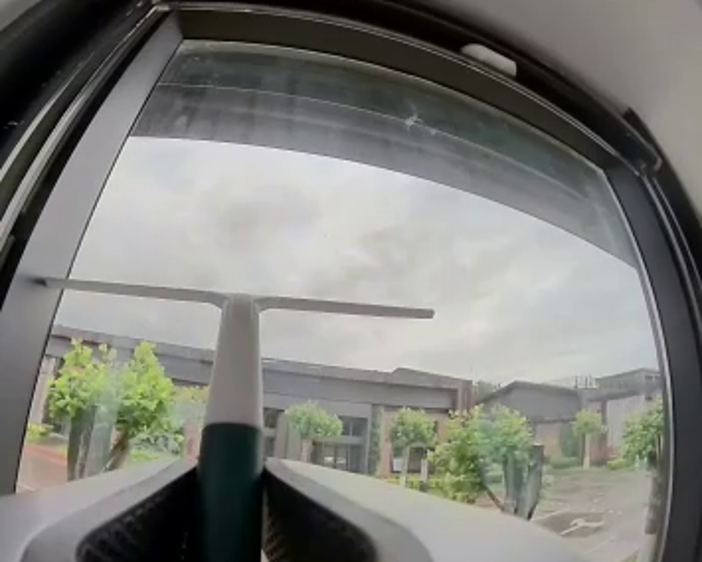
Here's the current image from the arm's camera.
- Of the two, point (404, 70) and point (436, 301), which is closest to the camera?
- Point (436, 301).
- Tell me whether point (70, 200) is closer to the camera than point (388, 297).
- Yep.
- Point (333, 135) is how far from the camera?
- About 331 millimeters.
